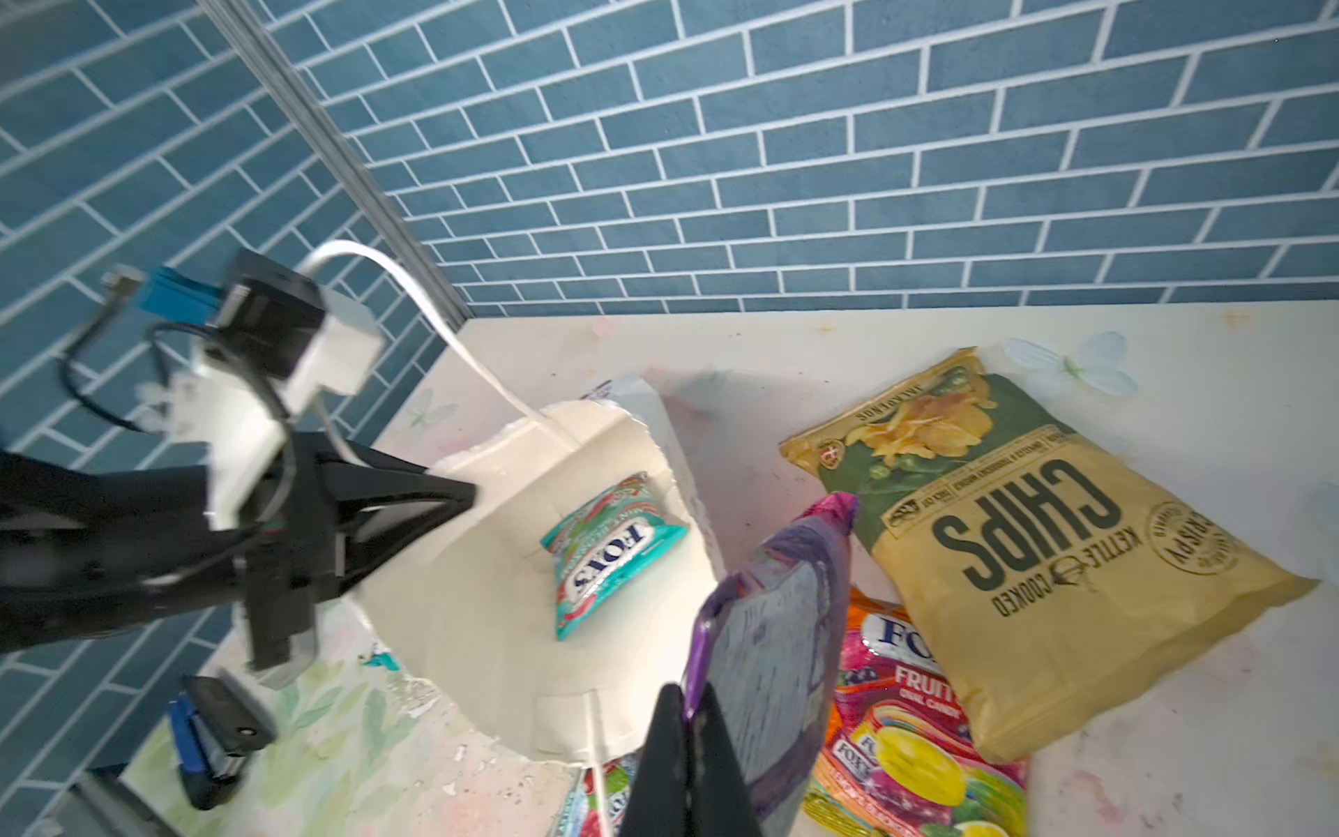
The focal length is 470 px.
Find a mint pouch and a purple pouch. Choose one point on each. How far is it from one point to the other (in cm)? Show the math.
Mint pouch: at (607, 542), depth ≈ 35.8 cm
Purple pouch: at (769, 649), depth ≈ 10.0 cm
Difference in the image plane ≈ 8.1 cm
Depth difference = 35.8 − 10.0 = 25.8 cm
Distance = √(difference in the image plane² + depth difference²) = √(8.1² + 25.8²) = 27.0 cm
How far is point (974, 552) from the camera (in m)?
0.330
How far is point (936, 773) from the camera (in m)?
0.297
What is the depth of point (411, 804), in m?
0.411
